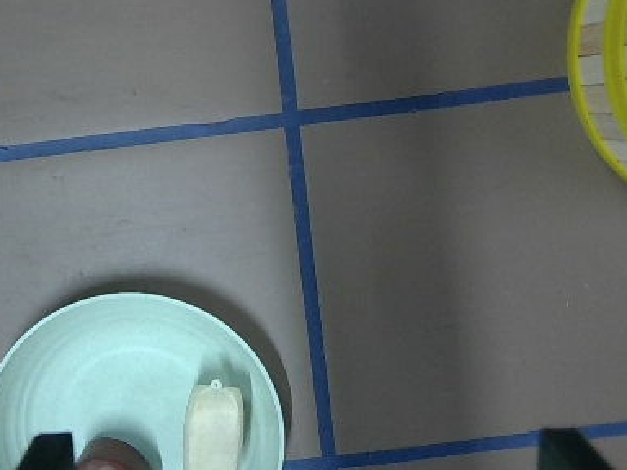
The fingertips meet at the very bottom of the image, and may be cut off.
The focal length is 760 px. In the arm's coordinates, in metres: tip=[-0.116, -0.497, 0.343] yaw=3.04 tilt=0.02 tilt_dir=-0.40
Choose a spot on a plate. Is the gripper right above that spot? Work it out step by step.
Plate: at (110, 368)
Spot straight below the gripper: (272, 213)
Offset right in the image ≈ -0.111 m
Offset up in the image ≈ -0.104 m
Image right, in the arm's axes = (cos(yaw), sin(yaw)) = (cos(3.04), sin(3.04)) = (-0.995, 0.101)
Image up, in the arm's axes = (-sin(yaw), cos(yaw)) = (-0.101, -0.995)
Move = offset right × image right + offset up × image up = -0.111 × (-0.995, 0.101) + (-0.104) × (-0.101, -0.995) = (0.121, 0.092) m
New position = tip + move = (-0.116, -0.497) + (0.121, 0.092) = (0.005, -0.405) m
Distance to move = √(0.121² + 0.092²) = 0.152 m
Lined up (within 0.02 m)? 0.152 ≥ 0.02, so no
